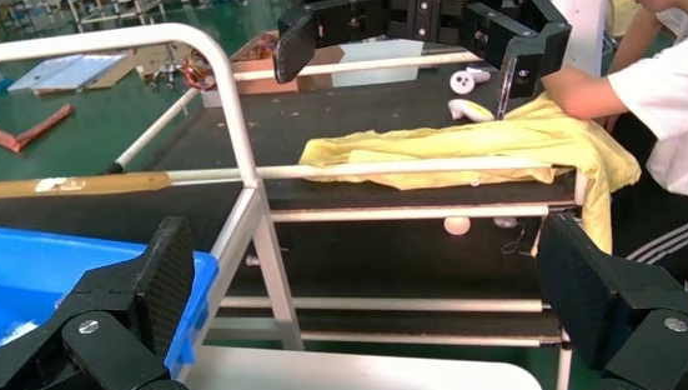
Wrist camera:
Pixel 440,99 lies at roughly 1.69 metres from the camera.
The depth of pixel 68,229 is 0.73 metres.
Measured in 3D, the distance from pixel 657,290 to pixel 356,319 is 1.42 metres.
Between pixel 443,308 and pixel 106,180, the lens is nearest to pixel 106,180.
